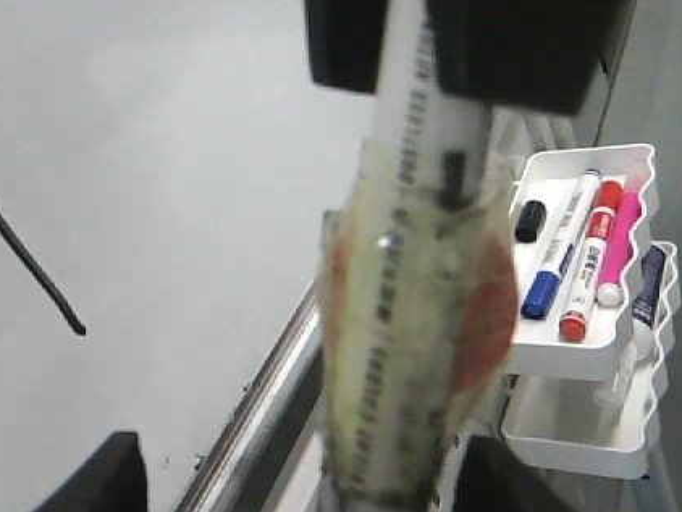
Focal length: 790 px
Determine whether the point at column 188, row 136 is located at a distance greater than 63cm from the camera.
No

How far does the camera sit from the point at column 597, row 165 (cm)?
Approximately 55.4cm.

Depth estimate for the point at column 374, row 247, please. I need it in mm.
97mm, roughly.

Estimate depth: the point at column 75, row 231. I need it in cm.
Estimated at 21.7cm.

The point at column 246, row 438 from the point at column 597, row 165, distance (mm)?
My estimate is 371mm.

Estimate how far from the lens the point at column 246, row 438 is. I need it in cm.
It's 27.2cm away.

